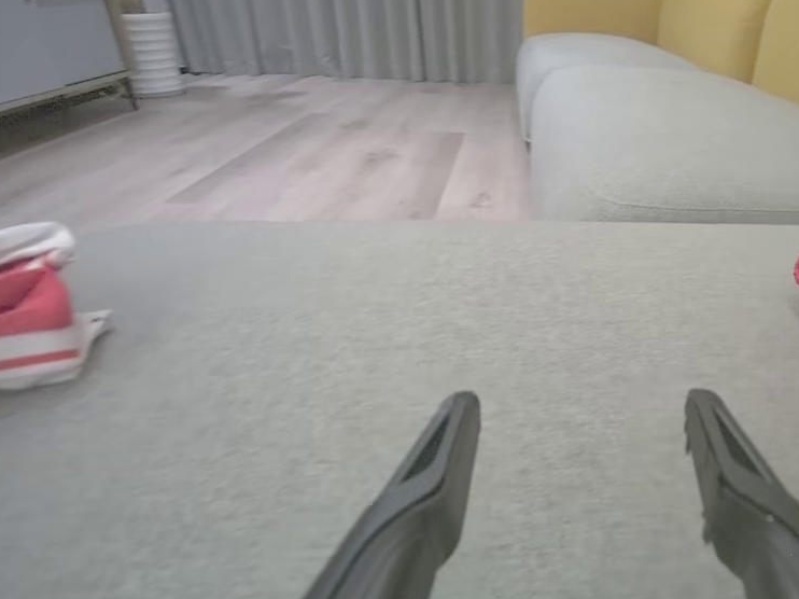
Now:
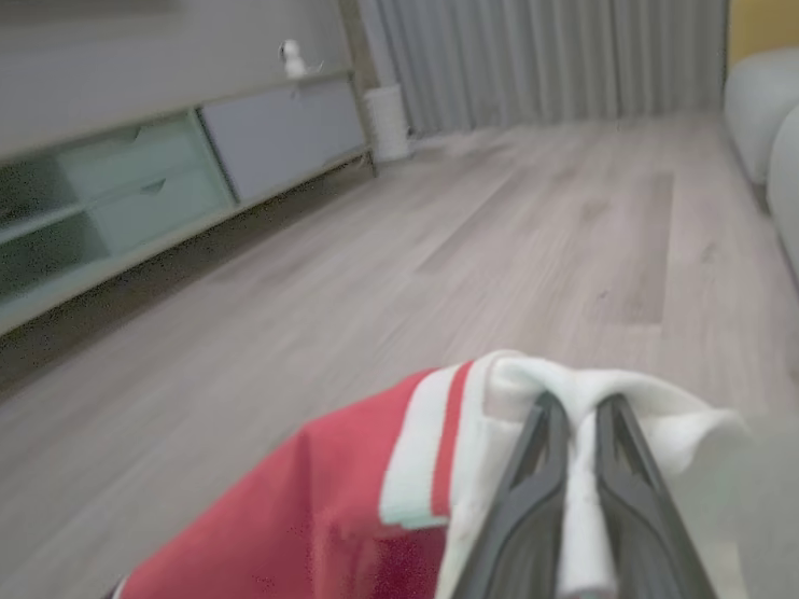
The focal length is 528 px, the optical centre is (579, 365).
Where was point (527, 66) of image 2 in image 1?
[323, 15]
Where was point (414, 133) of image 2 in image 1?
[188, 71]
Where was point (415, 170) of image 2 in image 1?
[185, 107]
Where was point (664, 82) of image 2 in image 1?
[469, 53]
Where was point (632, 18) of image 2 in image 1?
out of view
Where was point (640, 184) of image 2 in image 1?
[428, 141]
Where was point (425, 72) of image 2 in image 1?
[204, 4]
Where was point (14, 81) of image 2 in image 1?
out of view
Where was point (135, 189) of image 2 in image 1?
out of view
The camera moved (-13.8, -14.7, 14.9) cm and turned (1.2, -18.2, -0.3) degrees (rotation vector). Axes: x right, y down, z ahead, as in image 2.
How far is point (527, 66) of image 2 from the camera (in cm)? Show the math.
In image 1: (323, 15)
Lens distortion: too large to triangulate
Depth by eye ≈ 318.4 cm
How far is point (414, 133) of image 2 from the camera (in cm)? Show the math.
In image 1: (188, 71)
Lens distortion: too large to triangulate
Depth by eye ≈ 350.3 cm
